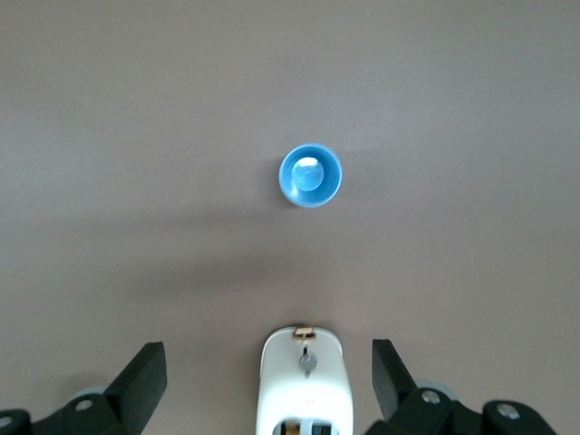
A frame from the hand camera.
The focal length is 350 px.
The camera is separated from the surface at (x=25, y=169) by 57.5 cm.
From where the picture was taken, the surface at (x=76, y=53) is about 54.7 cm away.
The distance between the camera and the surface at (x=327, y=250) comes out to 59.2 cm.
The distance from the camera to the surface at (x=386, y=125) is 56.1 cm.
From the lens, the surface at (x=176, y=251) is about 59.5 cm away.
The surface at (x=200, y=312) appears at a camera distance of 61.1 cm.
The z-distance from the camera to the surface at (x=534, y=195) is 57.4 cm.
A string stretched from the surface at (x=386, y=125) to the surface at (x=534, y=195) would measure 27.3 cm.
